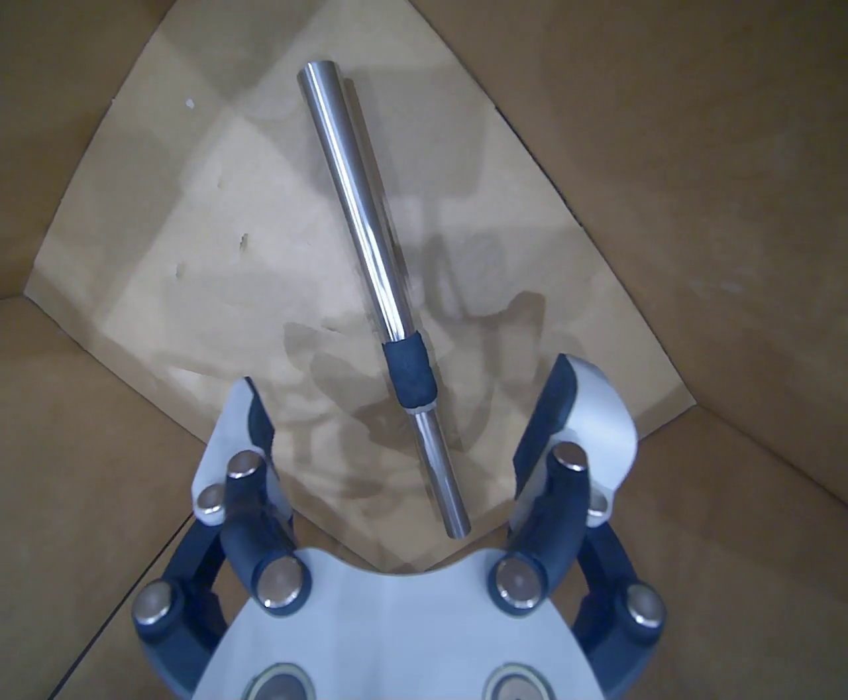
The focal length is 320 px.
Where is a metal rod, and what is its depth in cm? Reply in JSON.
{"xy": [361, 219], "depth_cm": 12.3}
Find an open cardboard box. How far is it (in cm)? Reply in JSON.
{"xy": [165, 280], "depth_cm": 14.8}
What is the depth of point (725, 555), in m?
0.111
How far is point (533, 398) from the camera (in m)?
0.164
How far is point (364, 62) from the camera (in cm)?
11.3
